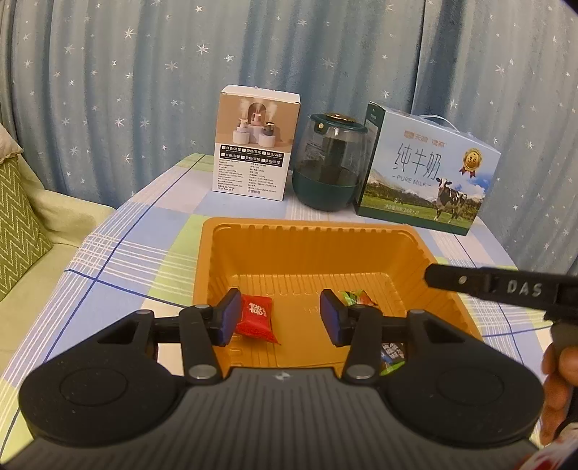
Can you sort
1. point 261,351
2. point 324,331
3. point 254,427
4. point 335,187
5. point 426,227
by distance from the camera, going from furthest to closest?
point 426,227, point 335,187, point 324,331, point 261,351, point 254,427

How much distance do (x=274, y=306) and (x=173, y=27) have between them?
0.689m

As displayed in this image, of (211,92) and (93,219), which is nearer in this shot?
(211,92)

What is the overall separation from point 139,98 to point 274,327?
27.55 inches

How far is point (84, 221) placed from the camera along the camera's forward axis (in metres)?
0.680

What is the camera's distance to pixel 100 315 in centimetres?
23.7

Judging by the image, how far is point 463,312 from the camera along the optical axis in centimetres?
23.2

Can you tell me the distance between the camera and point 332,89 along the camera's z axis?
0.624 m

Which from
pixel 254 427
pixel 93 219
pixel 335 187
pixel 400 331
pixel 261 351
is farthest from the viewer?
pixel 93 219

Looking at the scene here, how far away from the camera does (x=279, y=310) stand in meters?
0.290

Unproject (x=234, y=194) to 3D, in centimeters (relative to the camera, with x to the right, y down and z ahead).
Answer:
(-8.7, -6.3, 49.3)

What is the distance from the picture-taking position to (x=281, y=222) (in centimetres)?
31.0

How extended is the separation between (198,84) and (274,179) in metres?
0.358

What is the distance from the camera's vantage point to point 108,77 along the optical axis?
56.0 cm

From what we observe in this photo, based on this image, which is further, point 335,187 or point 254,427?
point 335,187

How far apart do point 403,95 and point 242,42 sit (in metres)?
0.388

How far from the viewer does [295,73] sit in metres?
0.575

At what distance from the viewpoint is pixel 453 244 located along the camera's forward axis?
0.469 metres

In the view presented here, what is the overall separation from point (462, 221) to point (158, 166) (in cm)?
81.5

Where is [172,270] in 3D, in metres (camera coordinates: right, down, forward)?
(-0.135, 0.052, 0.312)

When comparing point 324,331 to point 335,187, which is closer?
point 324,331

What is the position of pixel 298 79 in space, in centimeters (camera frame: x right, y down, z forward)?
(3.9, -36.6, 59.0)

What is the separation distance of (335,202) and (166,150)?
0.519 meters
